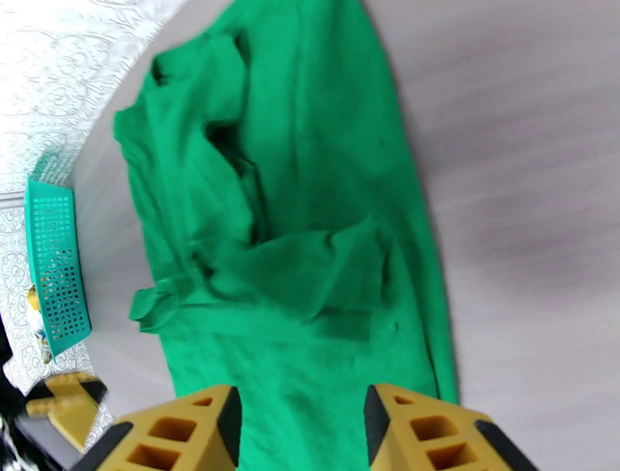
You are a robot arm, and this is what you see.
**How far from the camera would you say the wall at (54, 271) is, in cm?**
about 43.0 cm

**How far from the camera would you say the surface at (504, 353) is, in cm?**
about 11.1 cm

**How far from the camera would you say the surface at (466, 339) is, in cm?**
about 12.2 cm

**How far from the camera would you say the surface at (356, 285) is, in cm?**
about 13.2 cm

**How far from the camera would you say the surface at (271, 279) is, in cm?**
about 14.3 cm

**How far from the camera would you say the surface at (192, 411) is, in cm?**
about 6.9 cm

